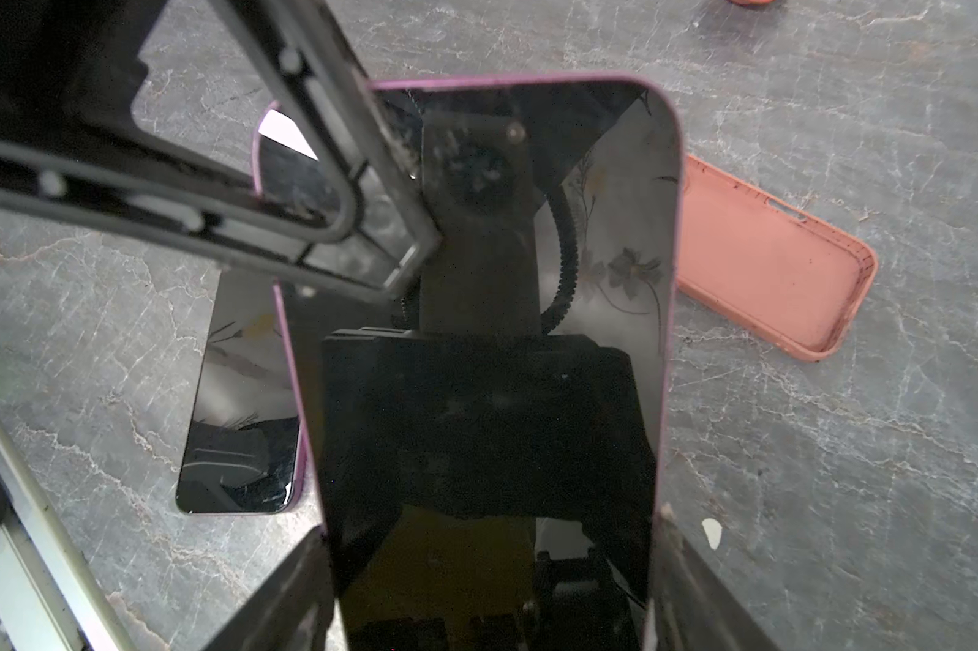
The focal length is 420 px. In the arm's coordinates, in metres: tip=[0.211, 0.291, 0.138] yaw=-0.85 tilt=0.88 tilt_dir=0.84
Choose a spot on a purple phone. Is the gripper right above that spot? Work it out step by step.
Purple phone: at (479, 396)
Spot straight below the gripper: (484, 550)
Gap right in the image ≈ 0.002 m
Gap up in the image ≈ 0.027 m
Image right, in the arm's axes = (cos(yaw), sin(yaw)) = (cos(-0.85), sin(-0.85)) = (0.660, -0.751)
Image up, in the arm's axes = (-sin(yaw), cos(yaw)) = (0.751, 0.660)
Move = gap right × image right + gap up × image up = 0.002 × (0.660, -0.751) + 0.027 × (0.751, 0.660) = (0.022, 0.016) m
Target = tip + move = (0.211, 0.291) + (0.022, 0.016) = (0.233, 0.307) m
Distance to move = √(0.022² + 0.016²) = 0.027 m
Lined up (within 0.02 m)? 0.027 ≥ 0.02, so no
